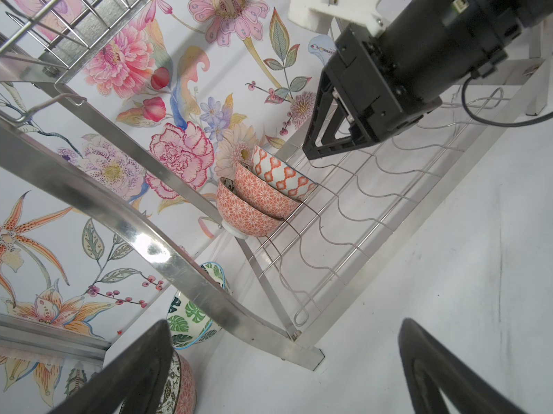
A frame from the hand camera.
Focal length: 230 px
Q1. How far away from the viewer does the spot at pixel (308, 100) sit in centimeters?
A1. 55.3 centimeters from the camera.

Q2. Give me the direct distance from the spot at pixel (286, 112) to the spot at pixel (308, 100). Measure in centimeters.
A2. About 6.4 centimeters.

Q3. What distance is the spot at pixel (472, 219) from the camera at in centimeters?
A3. That's 24.3 centimeters.

